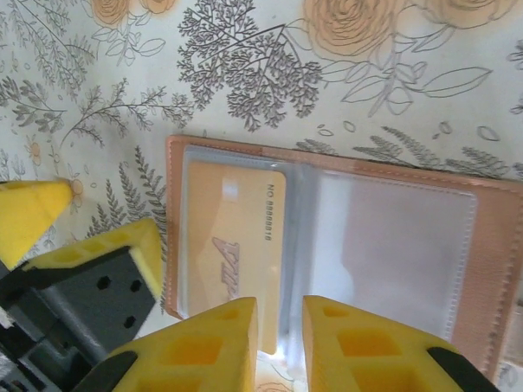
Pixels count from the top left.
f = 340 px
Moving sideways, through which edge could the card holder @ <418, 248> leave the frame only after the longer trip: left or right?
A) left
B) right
A)
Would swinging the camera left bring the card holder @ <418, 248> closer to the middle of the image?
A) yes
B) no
B)
